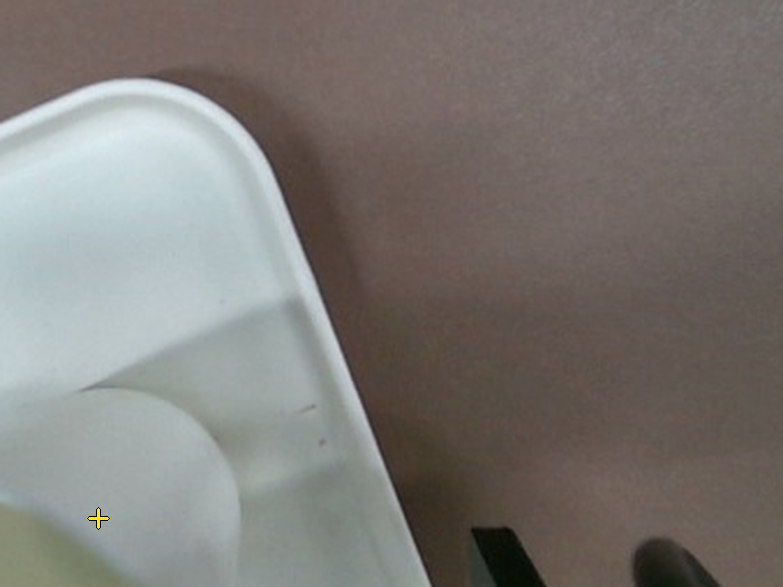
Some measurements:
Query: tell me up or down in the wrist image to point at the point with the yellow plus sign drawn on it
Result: Up, in the camera frame.
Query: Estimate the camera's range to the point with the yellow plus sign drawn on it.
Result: Maybe 14.5 centimeters.
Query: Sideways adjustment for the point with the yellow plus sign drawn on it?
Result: For the point with the yellow plus sign drawn on it: 1.6 centimeters to the left.
